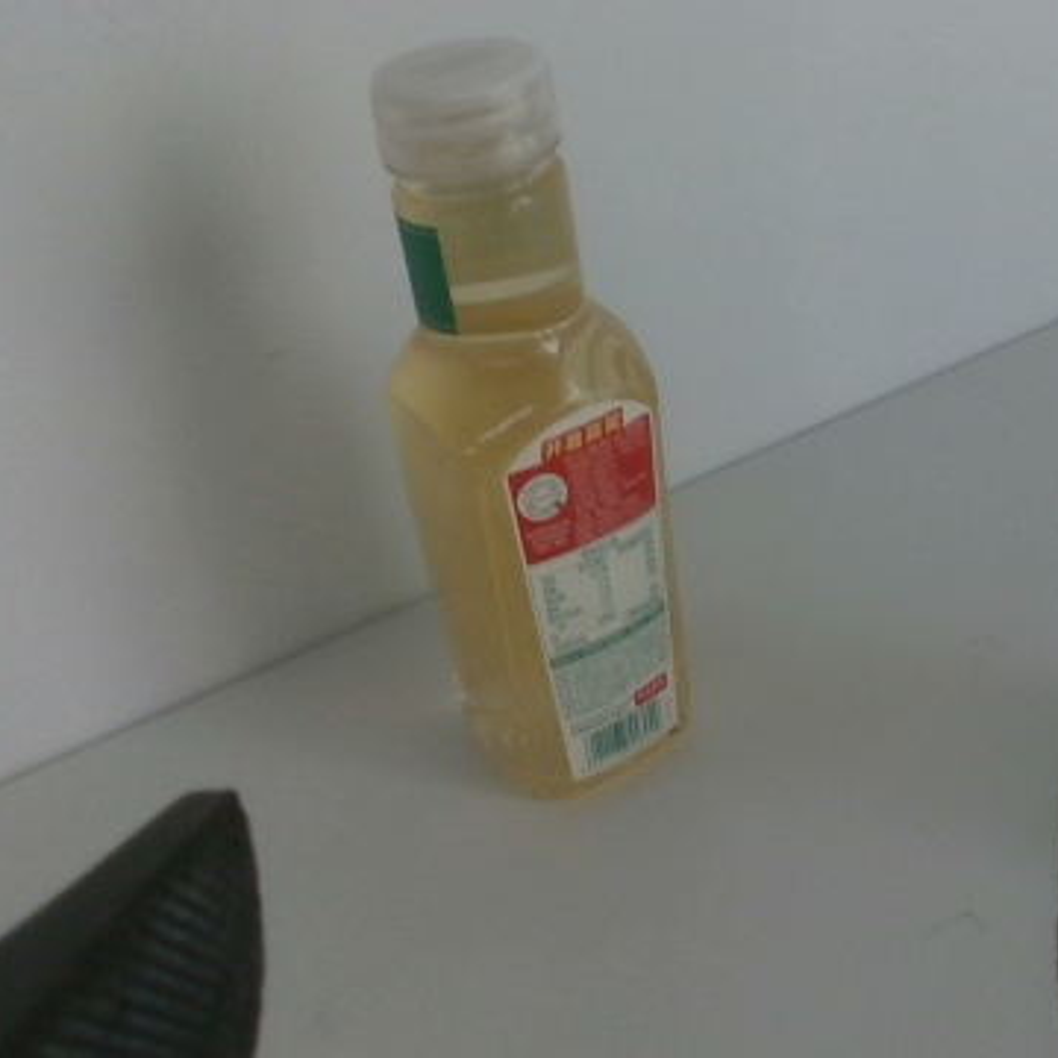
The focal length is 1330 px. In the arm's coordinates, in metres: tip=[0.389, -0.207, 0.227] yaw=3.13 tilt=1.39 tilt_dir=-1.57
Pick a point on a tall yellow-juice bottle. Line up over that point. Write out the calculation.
Tall yellow-juice bottle: pixel (539, 468)
Spot straight below the gripper: below the picture
Gap right in the picture ≈ -0.029 m
Gap up in the picture ≈ 0.192 m
Picture right, in the arm's axes = (cos(yaw), sin(yaw)) = (cos(3.13), sin(3.13)) = (-1.000, 0.012)
Picture up, in the arm's axes = (-sin(yaw), cos(yaw)) = (-0.012, -1.000)
Move = gap right × picture right + gap up × picture up = -0.029 × (-1.000, 0.012) + 0.192 × (-0.012, -1.000) = (0.027, -0.192) m
New position = tip + move = (0.389, -0.207) + (0.027, -0.192) = (0.416, -0.399) m
Length of the move = √(0.027² + (-0.192)²) = 0.194 m
Lined up to begin with (within 0.02 m)? 0.194 ≥ 0.02, so no
